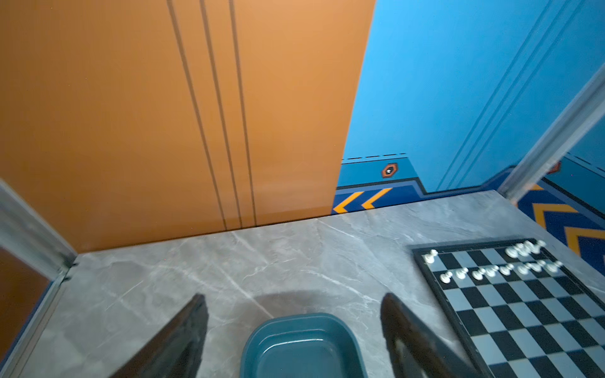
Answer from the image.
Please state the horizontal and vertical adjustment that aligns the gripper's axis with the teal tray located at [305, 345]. right: 2 cm, down: 29 cm
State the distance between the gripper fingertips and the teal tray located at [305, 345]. 32 cm
